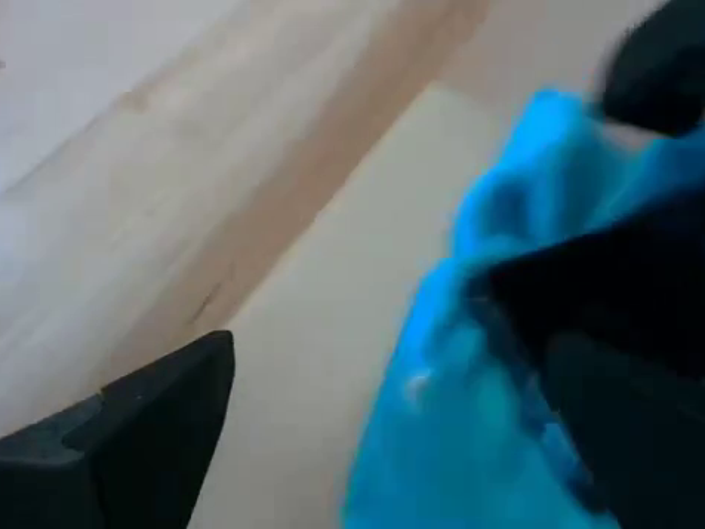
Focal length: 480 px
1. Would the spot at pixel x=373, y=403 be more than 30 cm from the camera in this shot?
no
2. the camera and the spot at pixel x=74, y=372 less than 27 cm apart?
yes
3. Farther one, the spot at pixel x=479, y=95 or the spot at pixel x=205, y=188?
the spot at pixel x=479, y=95
